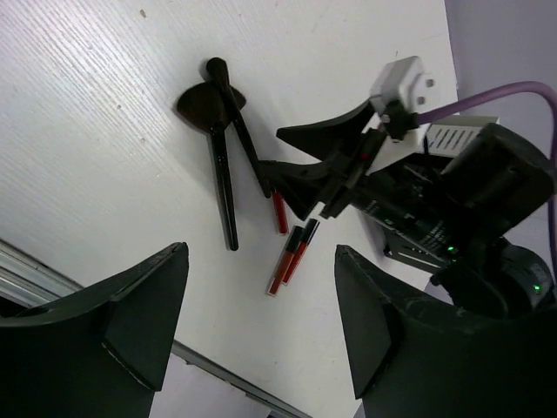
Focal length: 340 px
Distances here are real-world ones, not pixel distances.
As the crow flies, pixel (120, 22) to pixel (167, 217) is 175 millimetres.
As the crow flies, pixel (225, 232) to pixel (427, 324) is 347 millimetres.
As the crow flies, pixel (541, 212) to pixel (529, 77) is 419 millimetres.
